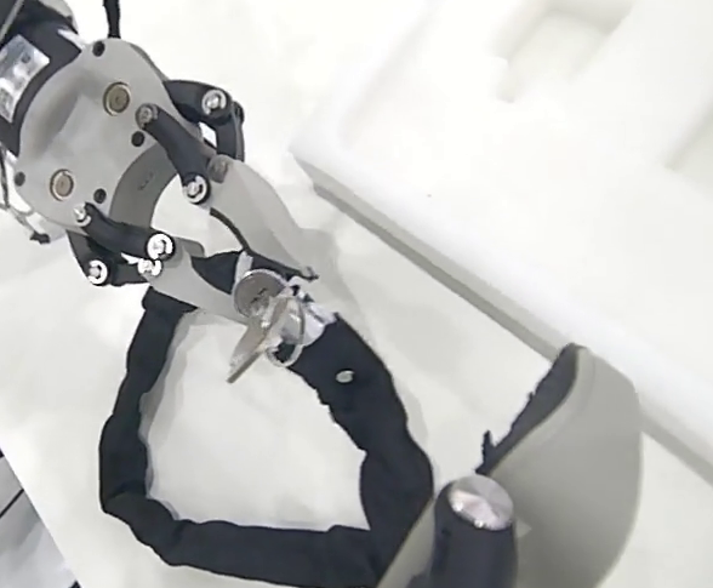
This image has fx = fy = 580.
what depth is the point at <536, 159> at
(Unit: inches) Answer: The point at <536, 159> sits about 10.8 inches away.
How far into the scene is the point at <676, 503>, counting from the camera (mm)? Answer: Its depth is about 262 millimeters.
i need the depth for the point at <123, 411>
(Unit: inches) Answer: About 12.4 inches from the camera.
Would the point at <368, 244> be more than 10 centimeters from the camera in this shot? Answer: yes
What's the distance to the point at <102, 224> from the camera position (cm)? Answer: It's 20.5 centimeters away.
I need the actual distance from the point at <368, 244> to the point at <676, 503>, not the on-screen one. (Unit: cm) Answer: Estimated: 17.4 centimeters.
